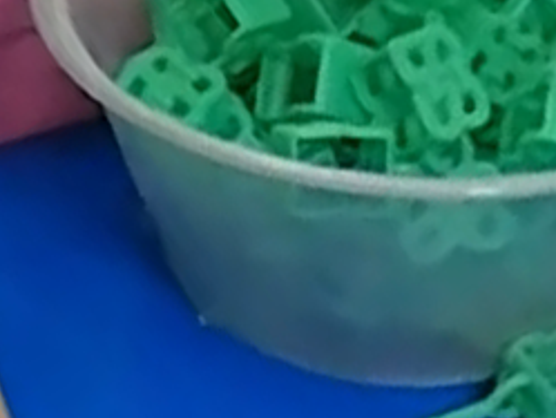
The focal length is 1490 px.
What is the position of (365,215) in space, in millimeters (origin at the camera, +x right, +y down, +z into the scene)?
(17, 1, 300)

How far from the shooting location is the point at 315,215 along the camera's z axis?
0.300m

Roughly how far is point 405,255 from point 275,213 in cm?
2.7

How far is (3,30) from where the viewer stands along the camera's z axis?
14.92 inches

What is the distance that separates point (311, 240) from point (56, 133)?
0.428ft

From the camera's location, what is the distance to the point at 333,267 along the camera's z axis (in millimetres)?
313

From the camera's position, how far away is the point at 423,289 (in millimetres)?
309

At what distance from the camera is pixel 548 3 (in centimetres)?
35.2

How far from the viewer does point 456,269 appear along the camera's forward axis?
304mm

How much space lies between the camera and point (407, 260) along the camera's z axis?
0.304m

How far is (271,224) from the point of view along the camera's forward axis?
304 mm

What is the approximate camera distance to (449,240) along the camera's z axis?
301mm

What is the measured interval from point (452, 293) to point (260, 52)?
0.066m

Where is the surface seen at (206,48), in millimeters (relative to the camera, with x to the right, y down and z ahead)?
(-16, -35, 328)

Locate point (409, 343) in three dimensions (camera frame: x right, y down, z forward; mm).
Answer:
(28, 29, 330)
